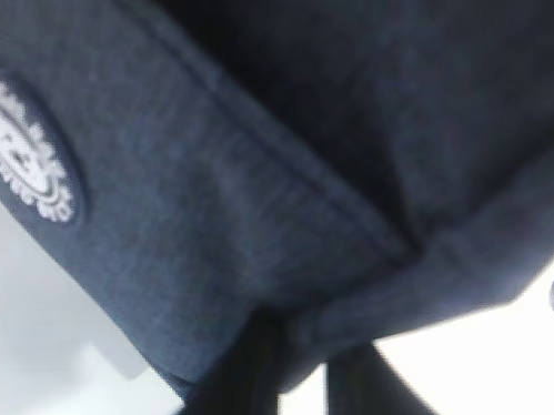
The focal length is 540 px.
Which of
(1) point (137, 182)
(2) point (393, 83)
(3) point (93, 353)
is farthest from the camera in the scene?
(3) point (93, 353)

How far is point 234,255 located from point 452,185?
44 millimetres

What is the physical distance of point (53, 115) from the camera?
0.106 meters

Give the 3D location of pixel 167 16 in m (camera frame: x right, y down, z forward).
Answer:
(-0.017, -0.030, 0.085)

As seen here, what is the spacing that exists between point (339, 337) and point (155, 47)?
0.193 feet

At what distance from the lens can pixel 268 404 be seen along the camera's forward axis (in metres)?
0.093

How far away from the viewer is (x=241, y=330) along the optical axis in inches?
4.22

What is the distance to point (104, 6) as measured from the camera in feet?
0.288

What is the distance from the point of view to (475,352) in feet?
0.650

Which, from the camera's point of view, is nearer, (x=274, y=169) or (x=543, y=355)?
(x=274, y=169)

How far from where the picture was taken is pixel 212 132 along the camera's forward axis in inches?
3.58

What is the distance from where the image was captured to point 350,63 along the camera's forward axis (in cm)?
7.9

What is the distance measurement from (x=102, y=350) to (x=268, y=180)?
0.103 m

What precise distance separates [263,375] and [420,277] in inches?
1.18

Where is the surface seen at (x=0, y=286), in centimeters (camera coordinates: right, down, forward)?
(-8.0, 2.3, 16.3)

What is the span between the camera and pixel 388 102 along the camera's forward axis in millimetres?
79

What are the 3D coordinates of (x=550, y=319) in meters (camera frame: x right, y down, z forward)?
(0.106, 0.043, 0.210)

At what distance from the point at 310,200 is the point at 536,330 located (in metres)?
0.159

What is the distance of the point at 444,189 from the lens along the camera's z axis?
8.0cm

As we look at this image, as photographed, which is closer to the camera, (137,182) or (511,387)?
(137,182)

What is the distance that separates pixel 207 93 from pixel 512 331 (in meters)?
0.166

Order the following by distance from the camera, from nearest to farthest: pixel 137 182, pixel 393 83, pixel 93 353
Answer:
pixel 393 83, pixel 137 182, pixel 93 353

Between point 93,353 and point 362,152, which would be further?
point 93,353
